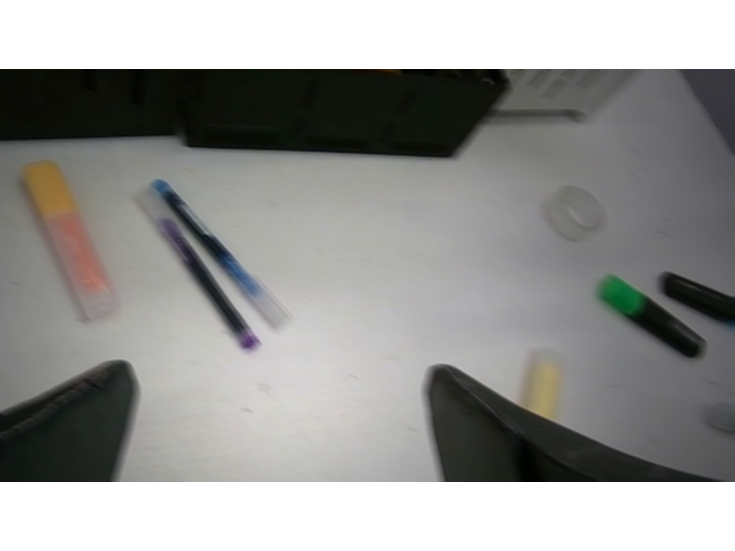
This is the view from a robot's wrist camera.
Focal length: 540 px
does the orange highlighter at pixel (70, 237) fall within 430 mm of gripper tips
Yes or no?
Yes.
